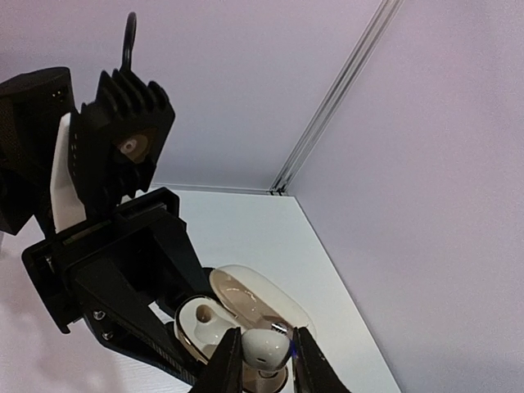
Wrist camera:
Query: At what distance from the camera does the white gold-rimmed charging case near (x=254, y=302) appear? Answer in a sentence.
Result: The white gold-rimmed charging case has a depth from the camera of 4.1 in.
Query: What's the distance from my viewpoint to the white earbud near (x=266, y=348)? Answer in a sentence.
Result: The depth of the white earbud near (x=266, y=348) is 3.2 in.
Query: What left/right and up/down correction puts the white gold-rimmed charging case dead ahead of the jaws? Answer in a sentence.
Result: Depth aside, aligning with the white gold-rimmed charging case needs a move of 0.2 in to the left and 0.2 in up.
